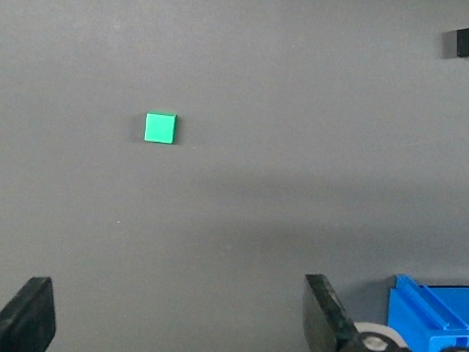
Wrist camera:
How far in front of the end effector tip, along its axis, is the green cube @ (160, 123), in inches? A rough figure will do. 16 inches
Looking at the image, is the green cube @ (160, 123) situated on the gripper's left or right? left
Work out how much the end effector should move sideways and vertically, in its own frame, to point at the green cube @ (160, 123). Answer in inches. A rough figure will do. left by 2 inches, then up by 2 inches
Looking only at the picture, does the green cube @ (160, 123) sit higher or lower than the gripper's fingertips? higher
